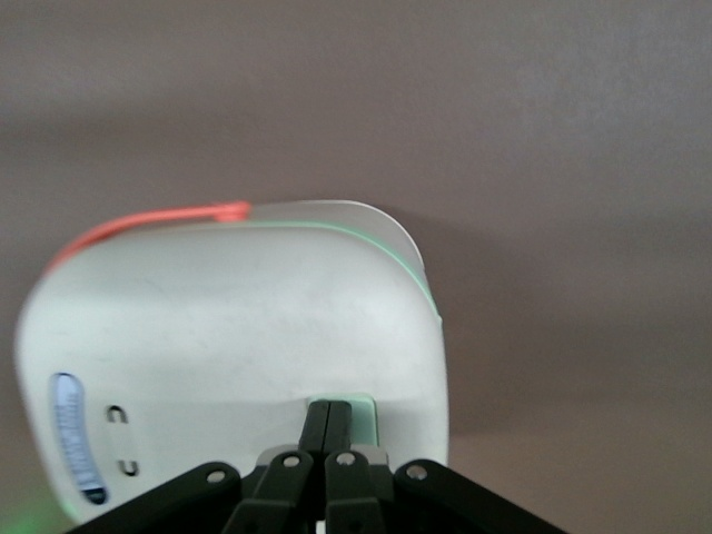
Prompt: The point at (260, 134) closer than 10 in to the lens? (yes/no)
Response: No

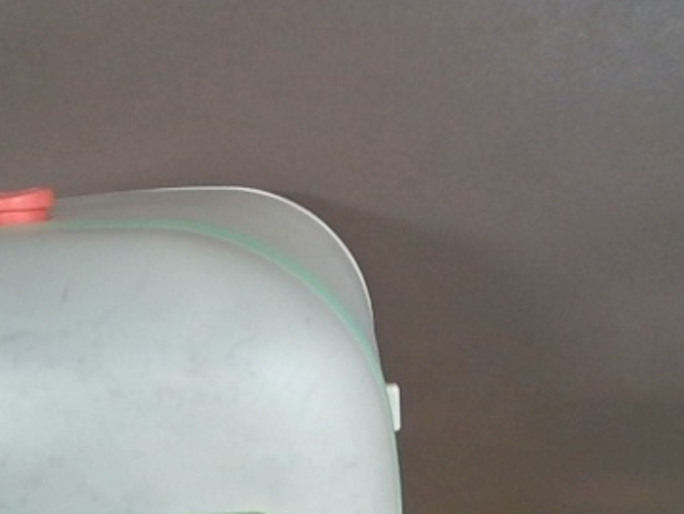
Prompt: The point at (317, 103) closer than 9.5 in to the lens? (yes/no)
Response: No

